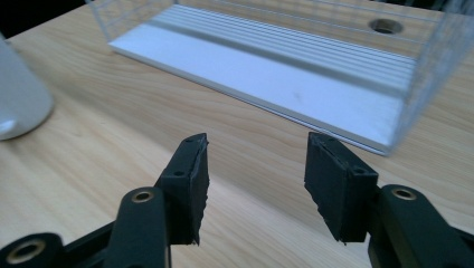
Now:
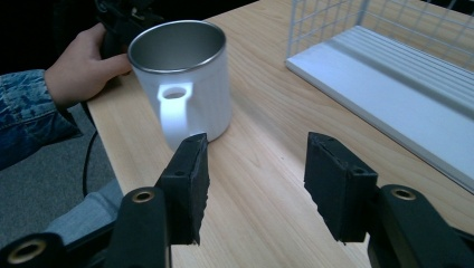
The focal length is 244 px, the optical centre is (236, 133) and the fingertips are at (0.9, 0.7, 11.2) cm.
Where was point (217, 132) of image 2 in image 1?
[36, 120]
